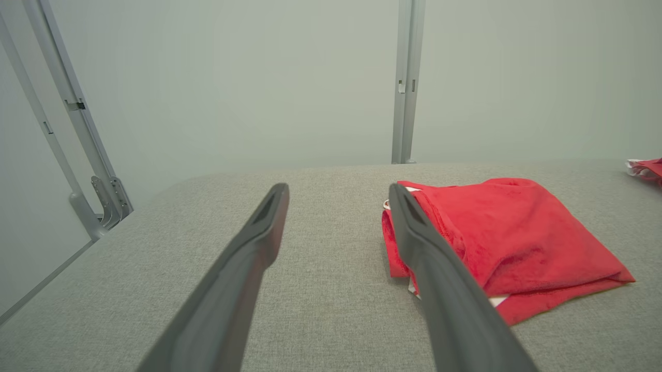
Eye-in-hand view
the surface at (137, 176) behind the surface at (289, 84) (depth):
136 mm.
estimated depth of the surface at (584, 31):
677 mm.
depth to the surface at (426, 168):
497 mm.
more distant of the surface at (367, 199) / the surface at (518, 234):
The surface at (367, 199).
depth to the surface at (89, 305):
255 mm.
